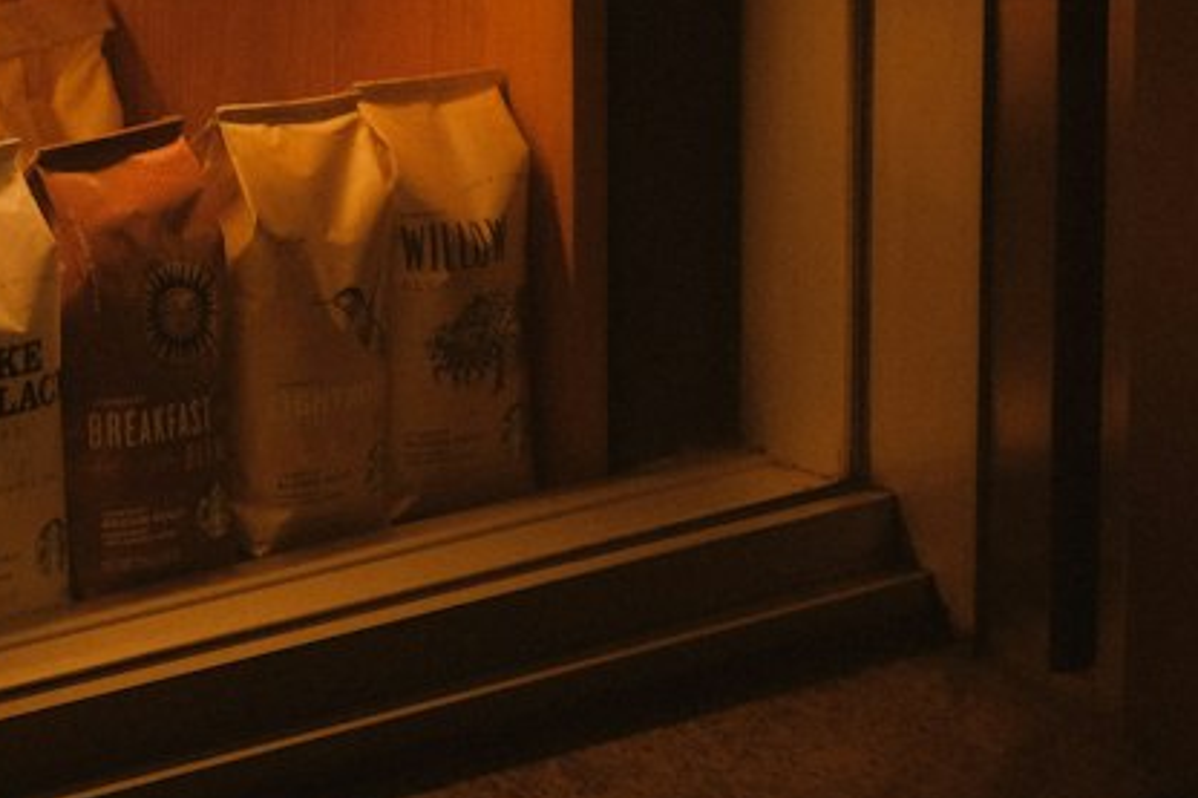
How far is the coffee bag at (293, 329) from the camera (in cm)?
275.2
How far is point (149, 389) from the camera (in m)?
2.69
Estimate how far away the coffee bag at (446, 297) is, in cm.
281.8
